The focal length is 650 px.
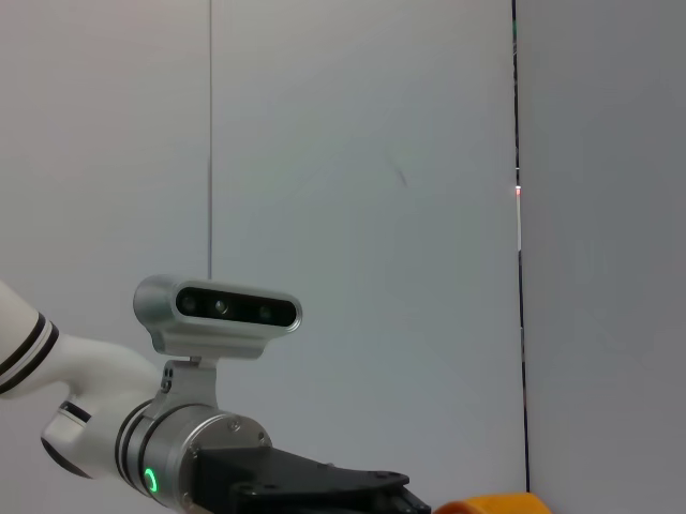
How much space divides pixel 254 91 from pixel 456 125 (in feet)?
0.85

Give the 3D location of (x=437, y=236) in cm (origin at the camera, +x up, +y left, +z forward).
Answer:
(2.8, -11.1, 81.3)

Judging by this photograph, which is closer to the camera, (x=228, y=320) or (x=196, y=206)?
(x=228, y=320)

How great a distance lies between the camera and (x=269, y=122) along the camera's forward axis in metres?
0.75

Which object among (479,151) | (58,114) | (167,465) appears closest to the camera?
(167,465)

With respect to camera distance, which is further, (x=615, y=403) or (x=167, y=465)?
(x=615, y=403)

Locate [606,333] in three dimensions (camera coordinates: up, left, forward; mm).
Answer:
(-85, -288, 735)

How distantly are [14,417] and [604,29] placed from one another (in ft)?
2.47

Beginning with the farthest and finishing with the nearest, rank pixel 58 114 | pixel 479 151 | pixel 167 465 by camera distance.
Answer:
pixel 479 151, pixel 58 114, pixel 167 465

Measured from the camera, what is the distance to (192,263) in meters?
0.71

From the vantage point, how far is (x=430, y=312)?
807mm

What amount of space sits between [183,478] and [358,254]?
0.51 m

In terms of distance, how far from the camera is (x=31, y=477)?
2.170 ft

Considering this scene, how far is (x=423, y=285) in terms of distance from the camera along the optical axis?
2.641ft

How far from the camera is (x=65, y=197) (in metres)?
0.68

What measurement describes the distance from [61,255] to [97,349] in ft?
1.13

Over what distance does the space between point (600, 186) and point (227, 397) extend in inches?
19.01

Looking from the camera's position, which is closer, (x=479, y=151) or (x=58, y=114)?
(x=58, y=114)

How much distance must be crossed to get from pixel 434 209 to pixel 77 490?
0.51m

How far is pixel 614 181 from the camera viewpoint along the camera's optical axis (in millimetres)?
723

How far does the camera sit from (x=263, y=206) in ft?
2.44

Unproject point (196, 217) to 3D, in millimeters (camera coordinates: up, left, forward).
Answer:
(45, 169, 718)

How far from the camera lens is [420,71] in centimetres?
81.5
